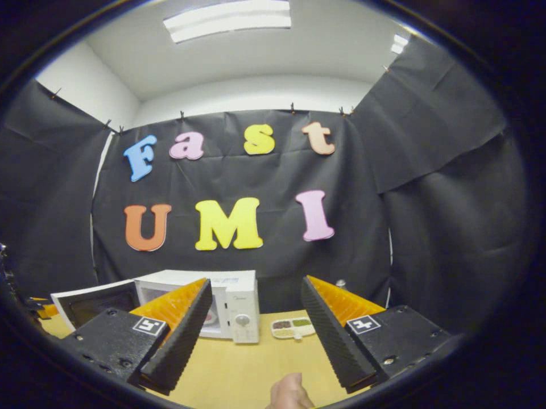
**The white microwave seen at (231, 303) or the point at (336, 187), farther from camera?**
The point at (336, 187) is the farther one.

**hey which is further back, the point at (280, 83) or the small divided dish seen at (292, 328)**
the point at (280, 83)

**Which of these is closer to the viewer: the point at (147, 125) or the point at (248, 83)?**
the point at (147, 125)

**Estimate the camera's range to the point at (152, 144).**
93.8 centimetres or so.

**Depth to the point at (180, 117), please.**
It's about 108.3 centimetres away.

